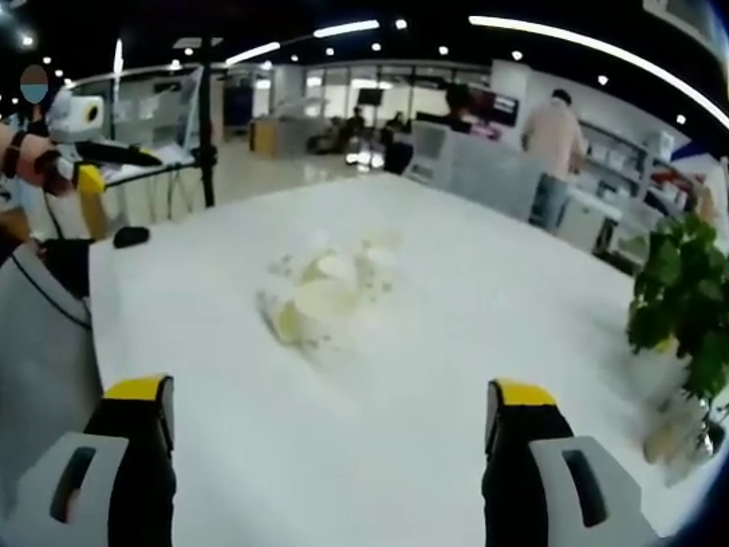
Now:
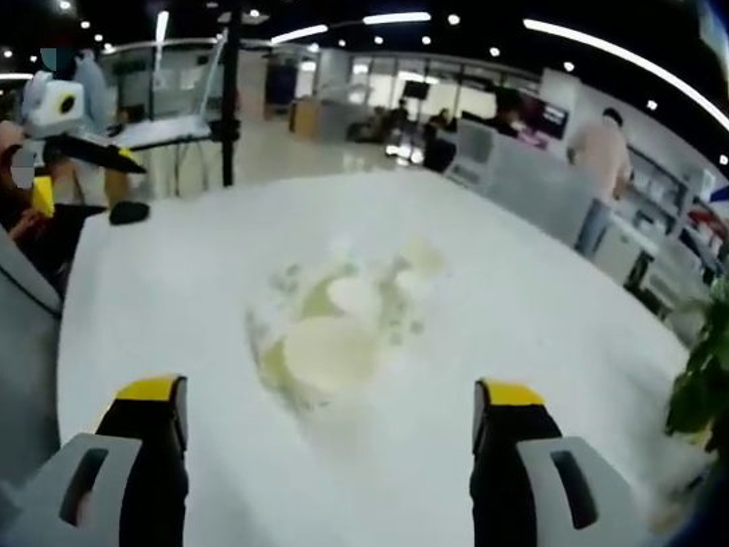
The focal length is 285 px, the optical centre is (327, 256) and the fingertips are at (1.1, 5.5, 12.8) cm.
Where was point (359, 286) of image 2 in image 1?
[341, 260]
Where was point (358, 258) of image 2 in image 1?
[335, 245]
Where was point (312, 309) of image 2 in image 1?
[309, 277]
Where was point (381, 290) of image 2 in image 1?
[358, 263]
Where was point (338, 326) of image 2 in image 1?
[330, 285]
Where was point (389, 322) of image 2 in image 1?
[366, 284]
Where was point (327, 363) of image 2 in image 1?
[326, 309]
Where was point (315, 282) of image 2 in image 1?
[306, 263]
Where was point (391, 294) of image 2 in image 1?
[366, 265]
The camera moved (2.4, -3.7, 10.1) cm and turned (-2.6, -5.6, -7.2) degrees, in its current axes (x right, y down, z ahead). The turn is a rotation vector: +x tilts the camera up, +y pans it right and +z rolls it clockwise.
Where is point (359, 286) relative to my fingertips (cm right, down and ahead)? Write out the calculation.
Same point in image 1: (341, 260)
Lens distortion: small
Corrected for the turn = (341, 260) rotated by (2.6, 5.6, 7.2) degrees = (369, 251)
Disparity in y = 251 - 286 = -35 px
Pixels from centre = 251 - 256 = -5 px
Depth = (focal length × move down - pixels from centre × move ahead) / disparity = (285 × (-3.7) - (-5) × 10.1) / (-35) = (-1054.5 - (-50.5)) / (-35) = -1004 / (-35) = 28.7 cm
Right of the camera = (x - centre x) × depth / focal length = (359 - 327) × 28.7 / 285 = 3.2 cm
Down from the camera = (y - centre y) × depth / focal length = (286 - 256) × 28.7 / 285 = 3.0 cm
Offset = (right, down, depth) - fingertips = (3.2, 3.0, 28.7) - (1.1, 5.5, 12.8) = (2.1, -2.5, 15.9) cm
Is that point where the fingertips would close? no
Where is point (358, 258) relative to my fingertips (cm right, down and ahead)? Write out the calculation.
Same point in image 1: (335, 245)
Lens distortion: small
Corrected for the turn = (335, 245) rotated by (2.6, 5.6, 7.2) degrees = (365, 235)
Disparity in y = 235 - 258 = -23 px
Pixels from centre = 235 - 256 = -21 px
Depth = (focal length × move down - pixels from centre × move ahead) / disparity = (285 × (-3.7) - (-21) × 10.1) / (-23) = (-1054.5 - (-212.1)) / (-23) = -842.4 / (-23) = 36.6 cm
Right of the camera = (x - centre x) × depth / focal length = (358 - 327) × 36.6 / 285 = 4.0 cm
Down from the camera = (y - centre y) × depth / focal length = (258 - 256) × 36.6 / 285 = 0.3 cm
Offset = (right, down, depth) - fingertips = (4.0, 0.3, 36.6) - (1.1, 5.5, 12.8) = (2.9, -5.2, 23.8) cm
Is that point where the fingertips would close? no
